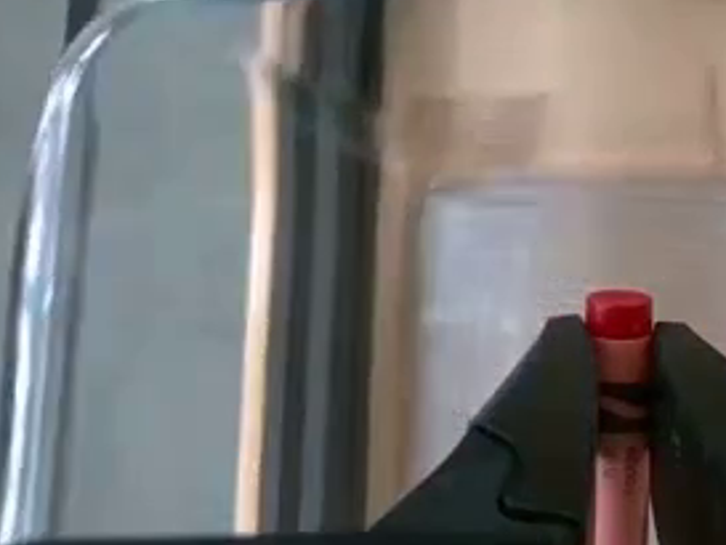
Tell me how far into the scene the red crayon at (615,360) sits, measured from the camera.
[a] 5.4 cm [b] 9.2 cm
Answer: b
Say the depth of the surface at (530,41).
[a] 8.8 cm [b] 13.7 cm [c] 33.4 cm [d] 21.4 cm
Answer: d
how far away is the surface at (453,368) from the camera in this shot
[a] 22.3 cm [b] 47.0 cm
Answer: a
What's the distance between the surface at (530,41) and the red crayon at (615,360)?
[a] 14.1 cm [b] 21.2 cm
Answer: a
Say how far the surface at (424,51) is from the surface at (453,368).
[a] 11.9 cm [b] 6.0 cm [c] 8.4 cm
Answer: c
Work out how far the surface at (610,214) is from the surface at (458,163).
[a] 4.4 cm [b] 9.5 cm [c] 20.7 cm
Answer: a
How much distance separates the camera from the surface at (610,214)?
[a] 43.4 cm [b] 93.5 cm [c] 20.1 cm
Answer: c
